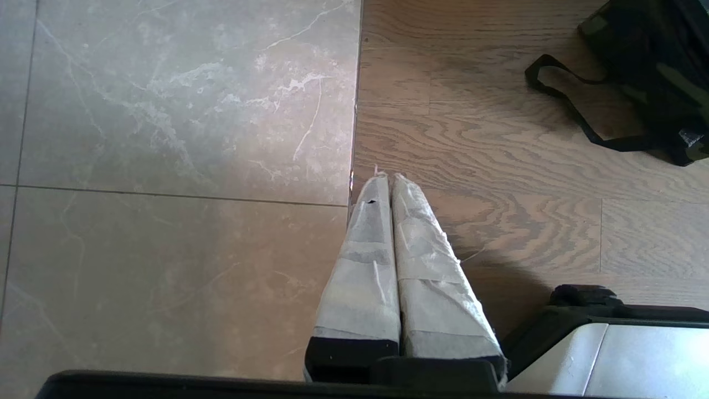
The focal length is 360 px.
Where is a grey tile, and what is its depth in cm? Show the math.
Pixel: (193, 93)
Endpoints: (31, 82), (353, 102)
Size in pixels = √((353 - 31)² + (102 - 82)²) = 323 px
Physical size ≈ 59.9 cm
Distance from the camera = focal length · physical size / size in pixels = 360 · 59.9 / 323 = 66.8 cm
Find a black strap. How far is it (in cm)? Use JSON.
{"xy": [636, 143], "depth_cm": 57.3}
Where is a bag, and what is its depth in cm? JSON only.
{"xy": [646, 35], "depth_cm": 51.6}
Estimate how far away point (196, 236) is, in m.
0.628
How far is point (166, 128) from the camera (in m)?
0.644
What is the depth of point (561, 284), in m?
0.616
